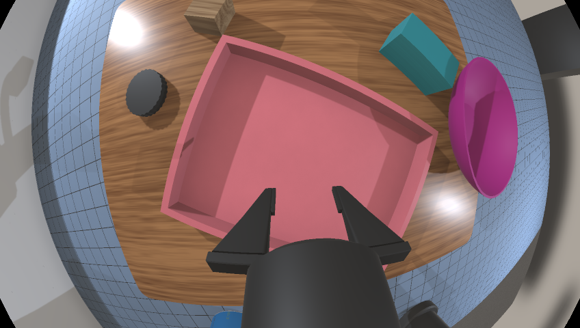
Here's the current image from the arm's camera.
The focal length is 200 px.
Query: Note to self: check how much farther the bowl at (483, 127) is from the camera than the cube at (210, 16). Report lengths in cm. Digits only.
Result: 7.1
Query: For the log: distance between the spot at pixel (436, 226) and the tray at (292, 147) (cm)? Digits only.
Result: 23.3
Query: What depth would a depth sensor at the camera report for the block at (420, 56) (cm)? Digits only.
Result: 15.1
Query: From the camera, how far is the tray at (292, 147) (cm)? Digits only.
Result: 18.8
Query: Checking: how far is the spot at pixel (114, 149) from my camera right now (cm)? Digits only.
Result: 17.2
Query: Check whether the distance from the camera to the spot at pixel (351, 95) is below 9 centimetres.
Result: no
